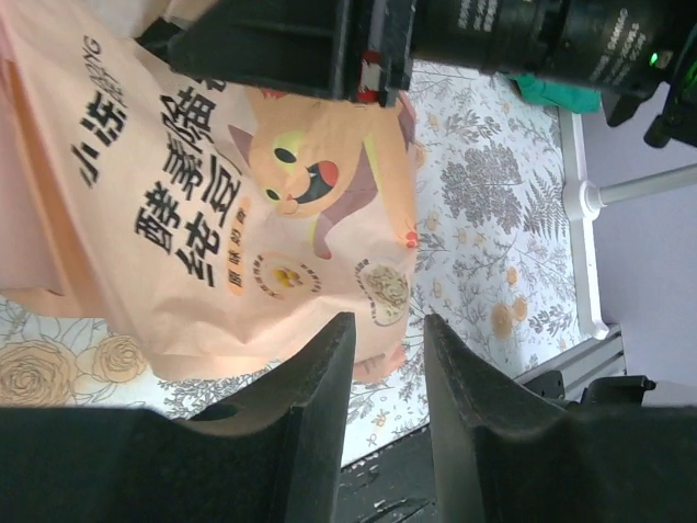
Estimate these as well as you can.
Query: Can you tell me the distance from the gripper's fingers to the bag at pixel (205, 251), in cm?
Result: Approximately 11.0 cm.
